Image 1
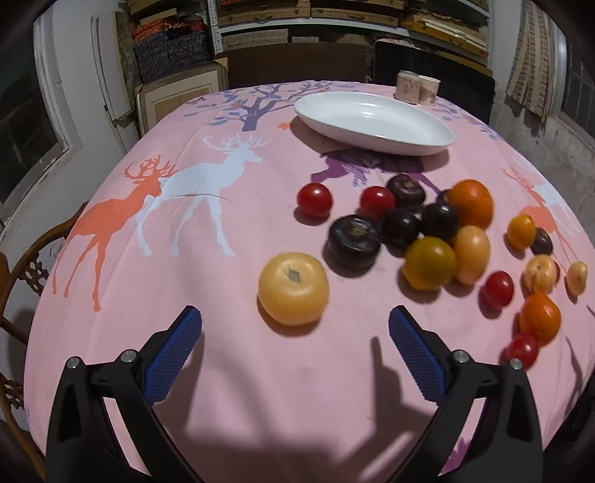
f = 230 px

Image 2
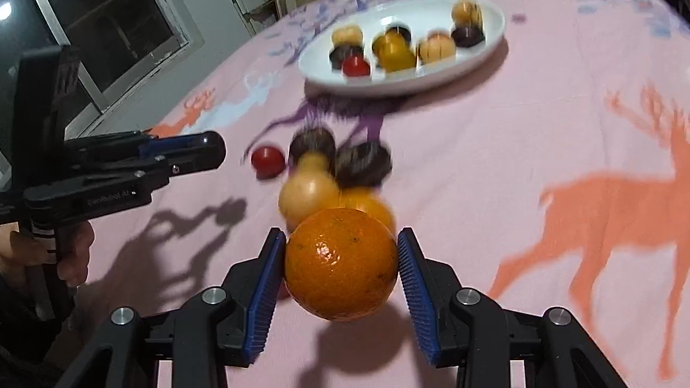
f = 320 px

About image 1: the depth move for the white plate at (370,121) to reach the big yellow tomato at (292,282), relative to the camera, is closer
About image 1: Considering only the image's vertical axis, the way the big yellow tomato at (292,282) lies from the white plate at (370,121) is down.
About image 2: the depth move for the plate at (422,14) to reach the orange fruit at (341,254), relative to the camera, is closer
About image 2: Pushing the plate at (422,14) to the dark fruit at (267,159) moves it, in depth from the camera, closer
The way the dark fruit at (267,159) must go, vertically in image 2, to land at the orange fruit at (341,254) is down.
